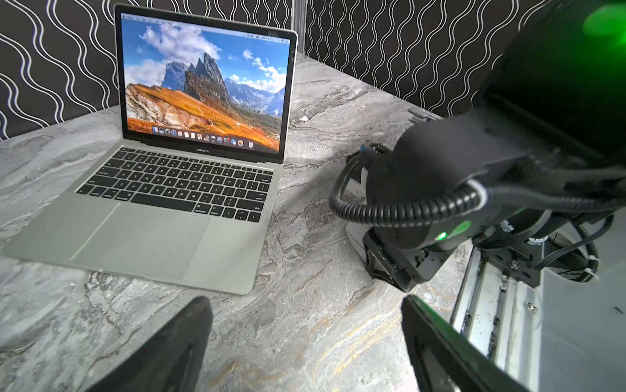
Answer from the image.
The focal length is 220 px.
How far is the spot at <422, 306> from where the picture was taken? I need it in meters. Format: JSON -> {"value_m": 0.085}
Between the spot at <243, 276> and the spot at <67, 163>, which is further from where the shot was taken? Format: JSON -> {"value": "spot at <67, 163>"}
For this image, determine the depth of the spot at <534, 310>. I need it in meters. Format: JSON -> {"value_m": 0.285}
